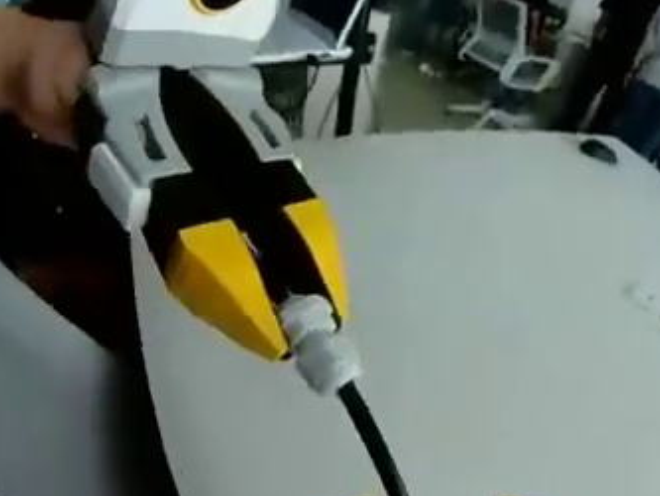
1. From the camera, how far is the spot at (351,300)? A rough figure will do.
0.41 m.
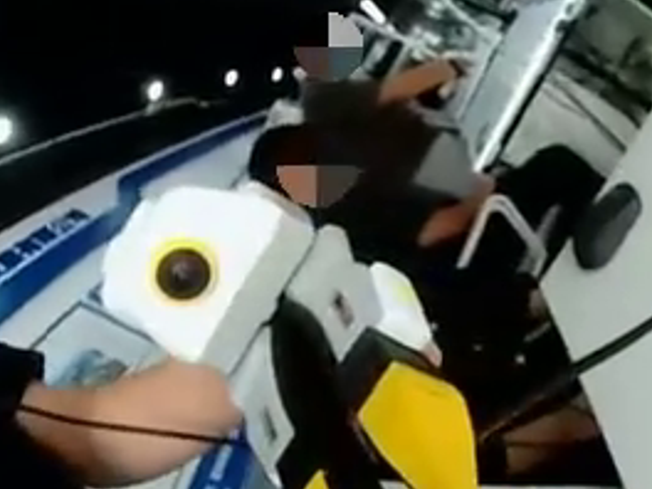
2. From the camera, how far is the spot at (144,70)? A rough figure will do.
3.38 m.
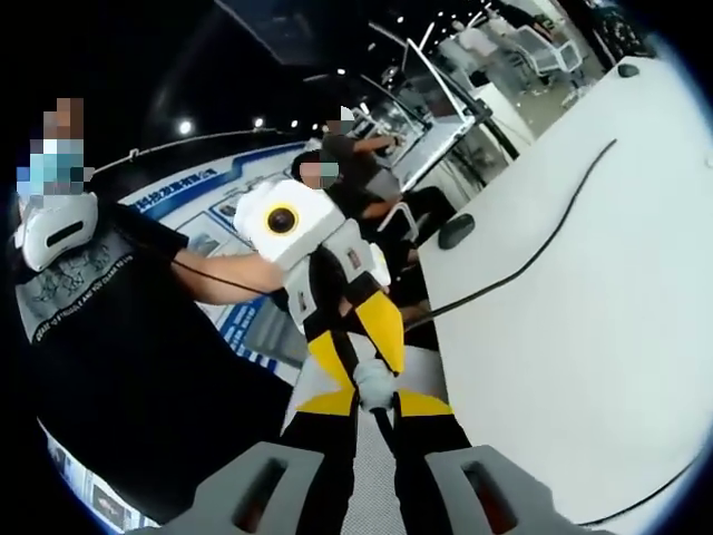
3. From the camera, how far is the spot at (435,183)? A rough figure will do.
1.59 m.
